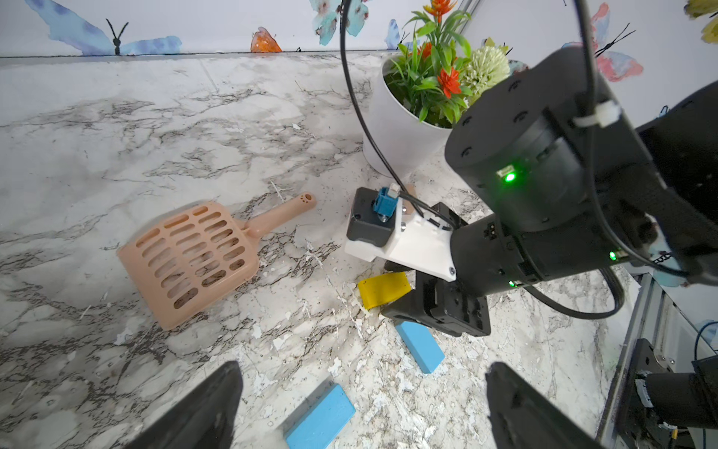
- How far forward must the end effector still travel before its fingertips come level with the plain light blue block at (x=330, y=414)? Use centimeters.
= 6.8
- Find: distance between gripper tips and the white pot at (x=407, y=139). Use centimeters.
= 28.2
- For the fingers to point straight at the plain light blue block at (x=330, y=414), how much horizontal and vertical travel is needed? Use centimeters. Count right and down as positive.
= -2.9, 15.1
- How far are the pincers' tips from the peach slotted scoop at (x=195, y=257)? Use centimeters.
= 20.7
